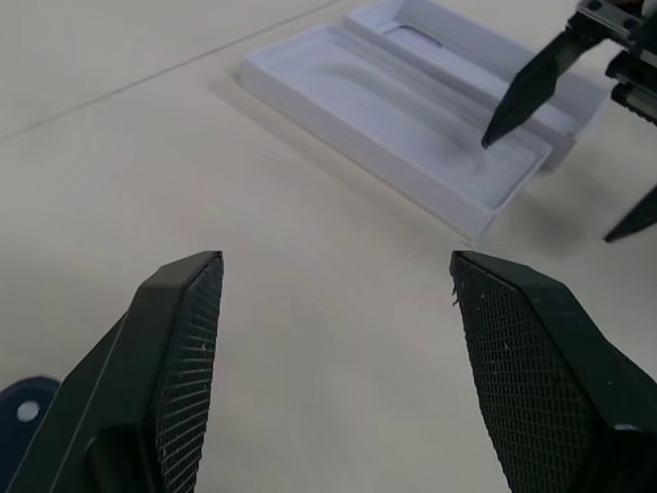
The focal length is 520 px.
Depth reading at the point at [241, 107]? Roughly is fine.
28 cm
Depth reading at the point at [515, 488]? Roughly is fine.
8 cm
Depth reading at the point at [28, 127]? Roughly is fine.
23 cm
Depth reading at the point at [510, 363]? Roughly is fine.
8 cm
Depth reading at the point at [603, 5]? Roughly is fine.
26 cm
